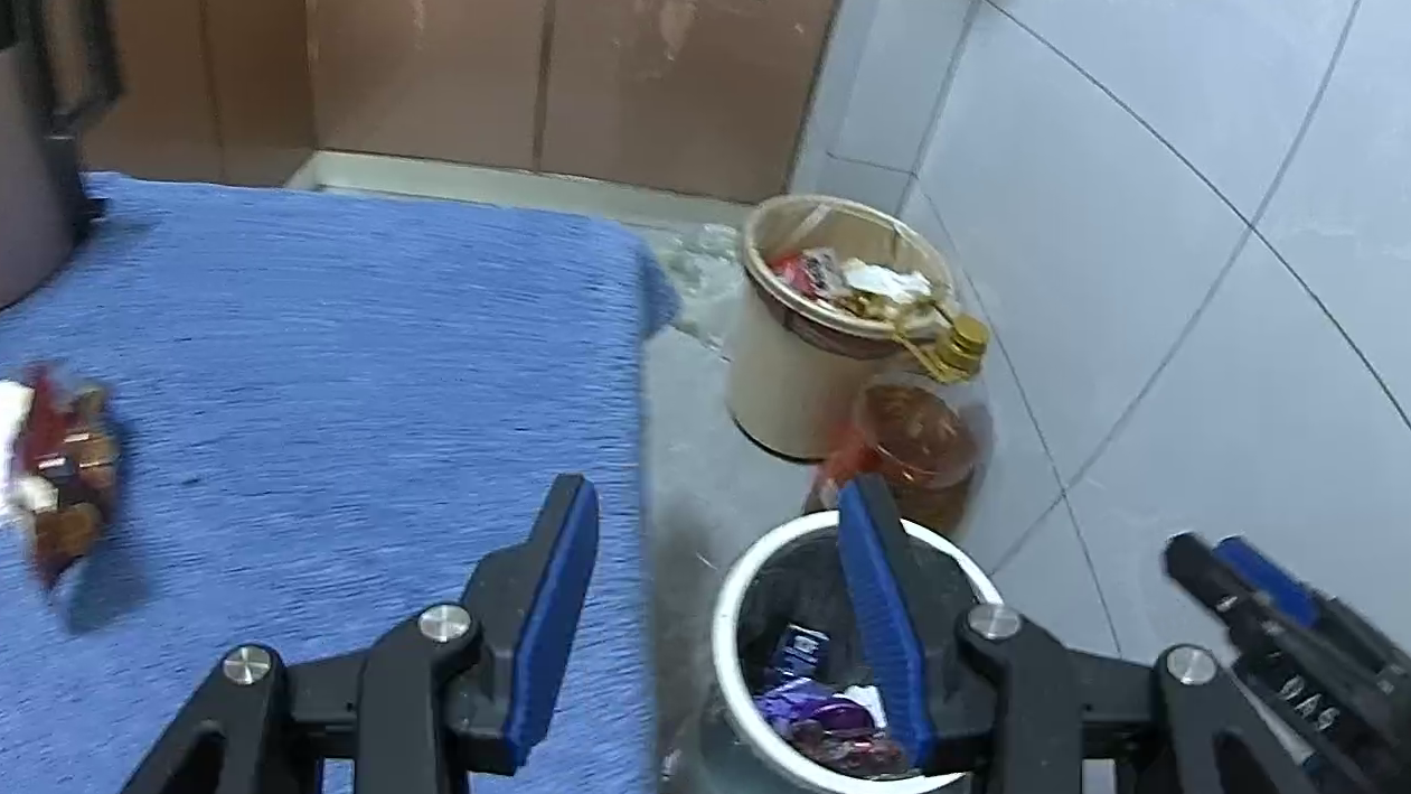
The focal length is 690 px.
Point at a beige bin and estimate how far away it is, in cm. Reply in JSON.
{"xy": [799, 357], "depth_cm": 79.9}
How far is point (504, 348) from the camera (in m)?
0.346
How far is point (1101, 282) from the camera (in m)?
0.552
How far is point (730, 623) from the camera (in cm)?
45.4
